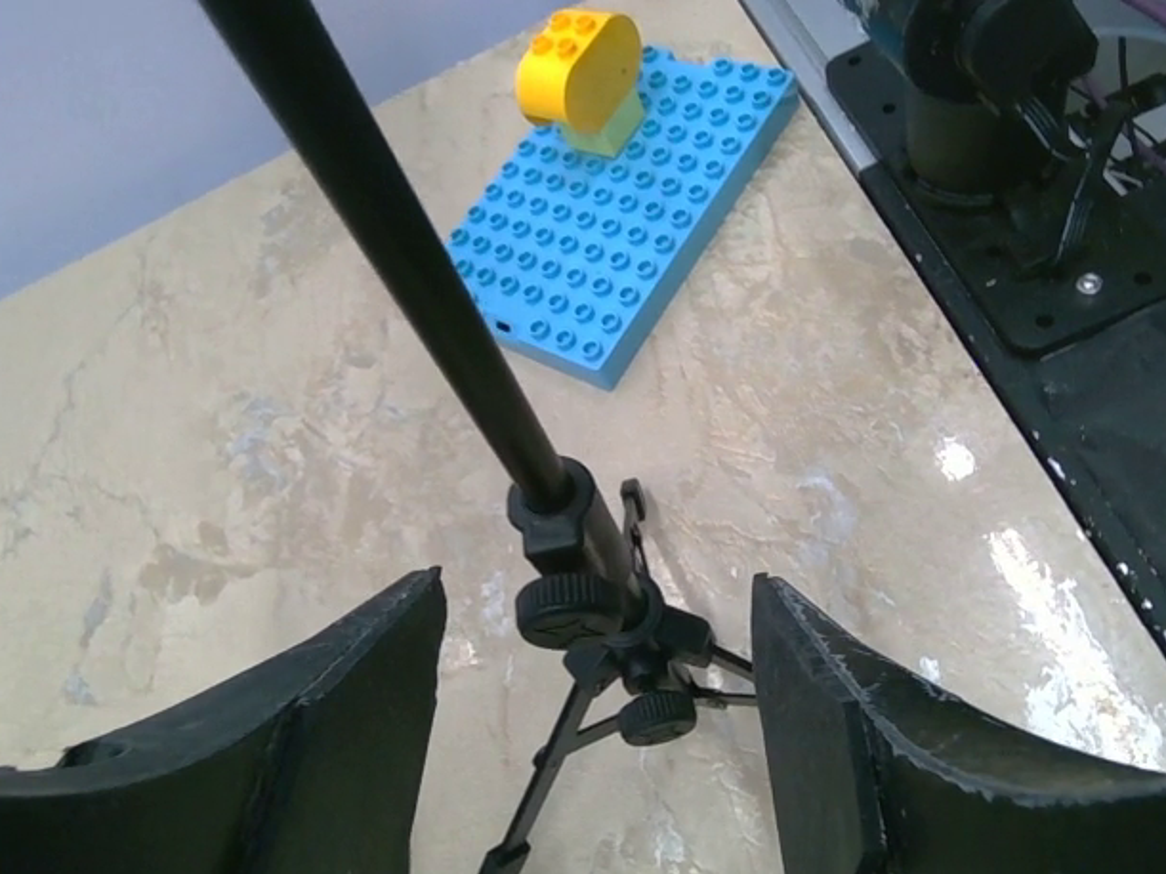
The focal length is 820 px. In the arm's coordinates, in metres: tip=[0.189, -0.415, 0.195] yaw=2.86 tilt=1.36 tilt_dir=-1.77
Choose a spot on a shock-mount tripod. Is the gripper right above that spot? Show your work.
Shock-mount tripod: pixel (596, 615)
Spot straight below the gripper: (784, 756)
Error right in the picture ~ -0.006 m
Error up in the picture ~ 0.002 m
Picture right, in the arm's axes = (cos(yaw), sin(yaw)) = (cos(2.86), sin(2.86)) = (-0.961, 0.278)
Picture up, in the arm's axes = (-sin(yaw), cos(yaw)) = (-0.278, -0.961)
Move = error right * picture right + error up * picture up = -0.006 * (-0.961, 0.278) + 0.002 * (-0.278, -0.961) = (0.005, -0.004) m
Goal = tip + move = (0.189, -0.415) + (0.005, -0.004) = (0.194, -0.419) m
Distance to move = sqrt(0.005**2 + (-0.004)**2) = 0.006 m
Lined up (within 0.02 m)? 0.006 < 0.02, so yes
